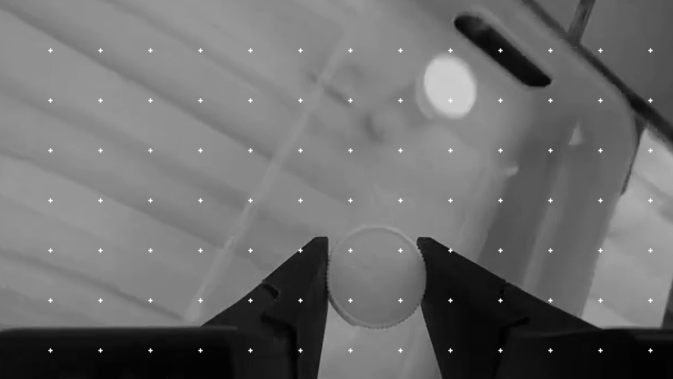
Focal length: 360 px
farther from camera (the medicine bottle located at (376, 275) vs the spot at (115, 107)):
The spot at (115, 107).
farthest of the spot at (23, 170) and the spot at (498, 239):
The spot at (498, 239).
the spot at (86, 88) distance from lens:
16.8 cm.
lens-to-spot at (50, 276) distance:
16.0 cm.
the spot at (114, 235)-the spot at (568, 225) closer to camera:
The spot at (114, 235).
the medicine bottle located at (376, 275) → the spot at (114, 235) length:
13.7 cm.
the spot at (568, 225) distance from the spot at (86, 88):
25.7 cm.
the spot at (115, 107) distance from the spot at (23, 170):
4.6 cm.
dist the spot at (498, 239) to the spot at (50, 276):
24.5 cm.
